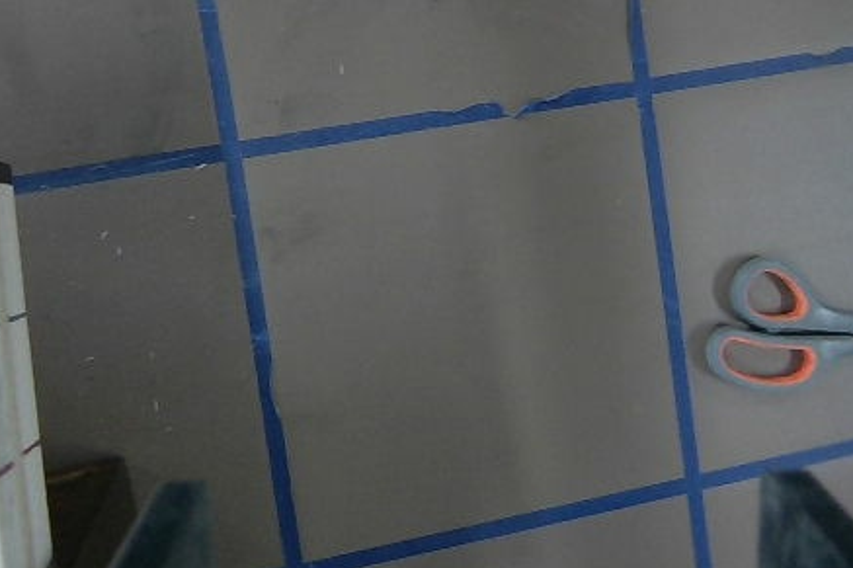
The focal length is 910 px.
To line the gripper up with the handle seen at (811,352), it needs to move 22.3 centimeters to the right.
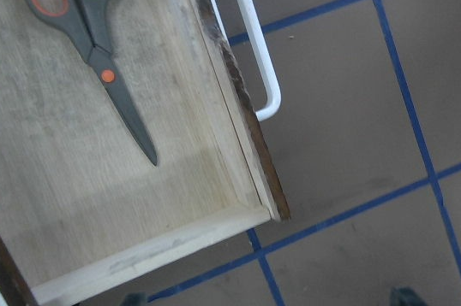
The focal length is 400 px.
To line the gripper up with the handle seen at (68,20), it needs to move 13.9 centimeters to the left.
